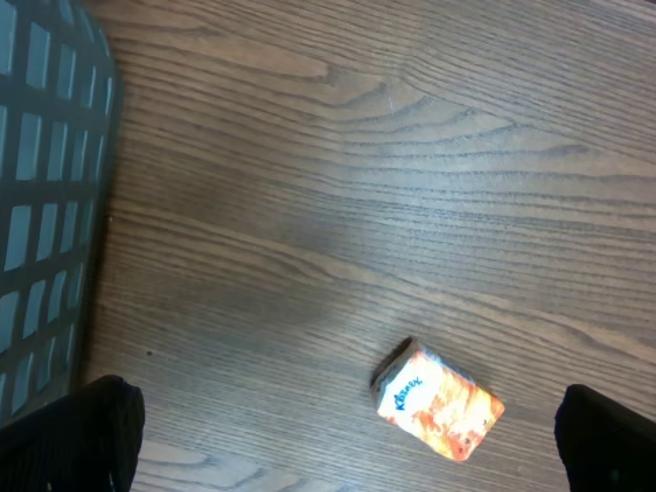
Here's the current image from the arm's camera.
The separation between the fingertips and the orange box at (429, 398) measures 0.217 meters.
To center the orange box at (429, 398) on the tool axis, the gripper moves 0.056 meters right and 0.147 meters down.
